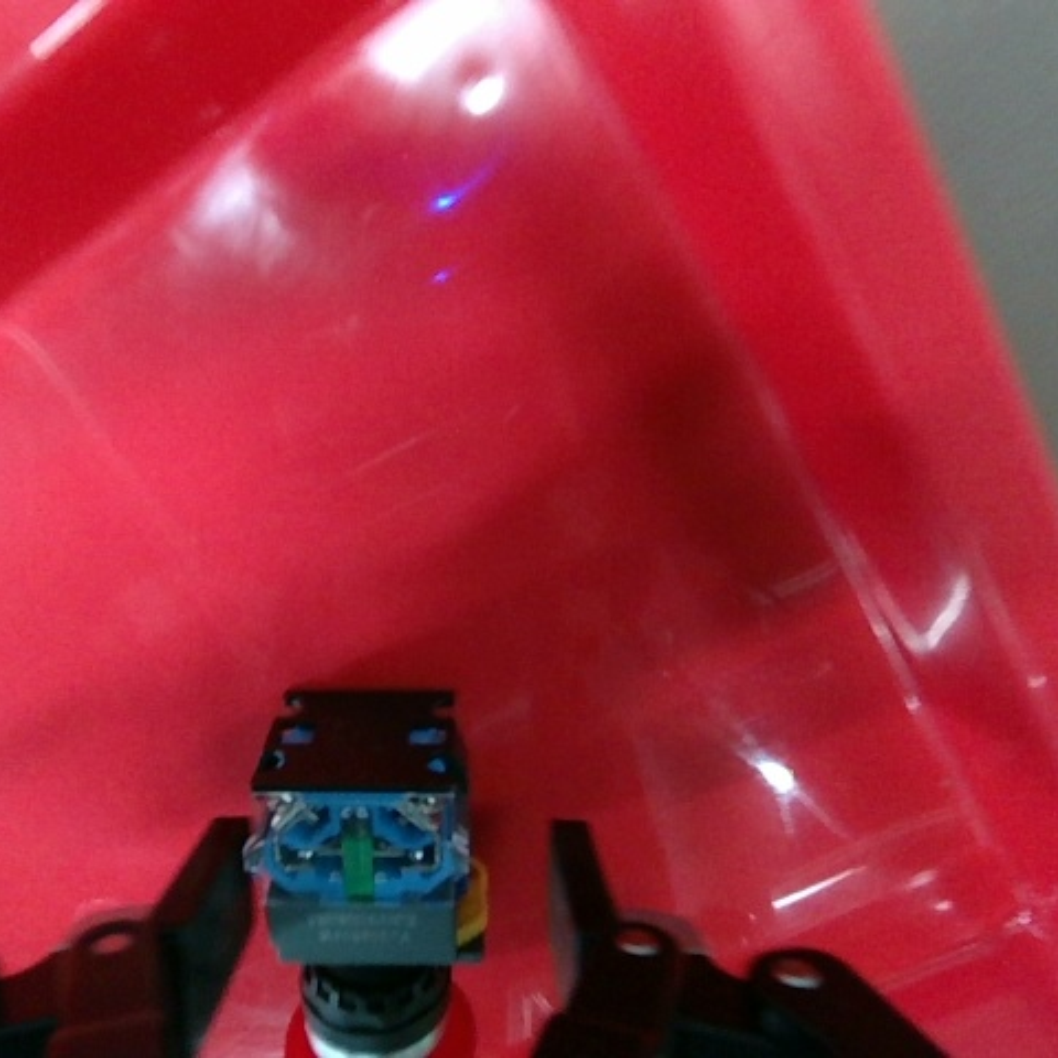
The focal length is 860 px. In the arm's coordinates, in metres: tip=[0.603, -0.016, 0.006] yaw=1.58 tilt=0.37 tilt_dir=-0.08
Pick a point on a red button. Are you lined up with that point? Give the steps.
Red button: at (360, 825)
Going straight down, the gripper lands at: (398, 861)
Offset right in the picture ~ -0.004 m
Offset up in the picture ~ 0.027 m
Picture right, in the arm's axes = (cos(yaw), sin(yaw)) = (cos(1.58), sin(1.58)) = (-0.009, 1.000)
Picture up, in the arm's axes = (-sin(yaw), cos(yaw)) = (-1.000, -0.009)
Move = offset right * picture right + offset up * picture up = -0.004 * (-0.009, 1.000) + 0.027 * (-1.000, -0.009) = (-0.027, -0.004) m
Goal = tip + move = (0.603, -0.016) + (-0.027, -0.004) = (0.576, -0.020) m
Distance to move = sqrt((-0.027)**2 + (-0.004)**2) = 0.027 m
Lined up (within 0.02 m)? 0.027 >= 0.02, so no
